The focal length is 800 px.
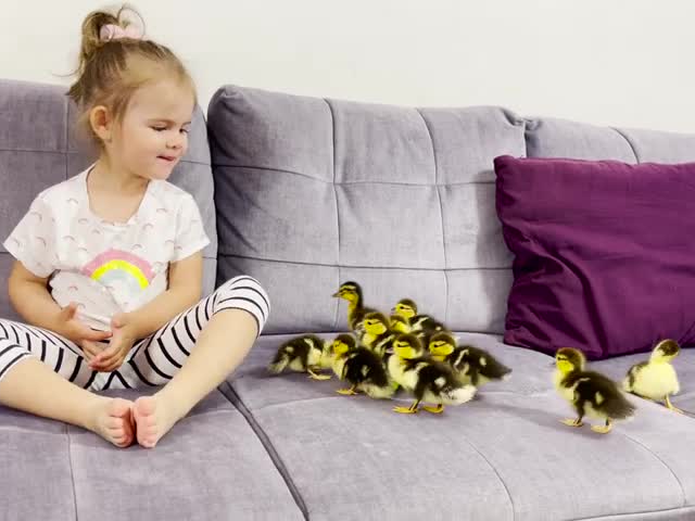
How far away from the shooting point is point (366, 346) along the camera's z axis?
1.47 meters

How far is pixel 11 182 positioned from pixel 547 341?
120 cm

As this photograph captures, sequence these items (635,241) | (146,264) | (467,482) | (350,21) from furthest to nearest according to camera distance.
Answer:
1. (350,21)
2. (635,241)
3. (146,264)
4. (467,482)

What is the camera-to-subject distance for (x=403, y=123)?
1998mm

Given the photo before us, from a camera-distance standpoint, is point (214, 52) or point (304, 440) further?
point (214, 52)

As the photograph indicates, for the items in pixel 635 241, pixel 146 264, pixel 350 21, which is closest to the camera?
pixel 146 264

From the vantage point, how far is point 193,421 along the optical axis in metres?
1.24

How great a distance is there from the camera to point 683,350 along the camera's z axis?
1.89 m

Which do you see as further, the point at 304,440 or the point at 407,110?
the point at 407,110

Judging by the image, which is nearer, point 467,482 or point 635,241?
point 467,482

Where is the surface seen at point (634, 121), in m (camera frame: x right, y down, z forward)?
(0.98, -0.48, 2.77)

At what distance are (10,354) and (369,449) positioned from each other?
584 millimetres

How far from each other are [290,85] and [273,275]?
0.73 m

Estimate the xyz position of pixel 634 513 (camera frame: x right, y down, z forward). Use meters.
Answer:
(0.40, 0.35, 1.13)

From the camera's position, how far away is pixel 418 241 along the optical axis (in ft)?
6.29

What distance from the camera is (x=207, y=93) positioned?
7.21ft

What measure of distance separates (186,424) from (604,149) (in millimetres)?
1392

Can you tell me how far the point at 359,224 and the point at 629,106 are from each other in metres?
1.35

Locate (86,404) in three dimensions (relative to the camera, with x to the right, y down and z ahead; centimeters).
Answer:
(-39, 21, 118)

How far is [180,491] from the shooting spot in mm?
990

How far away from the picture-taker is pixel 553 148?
6.84 feet

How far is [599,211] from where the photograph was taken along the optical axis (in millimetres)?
1888

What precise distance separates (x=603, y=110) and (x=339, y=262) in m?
1.34
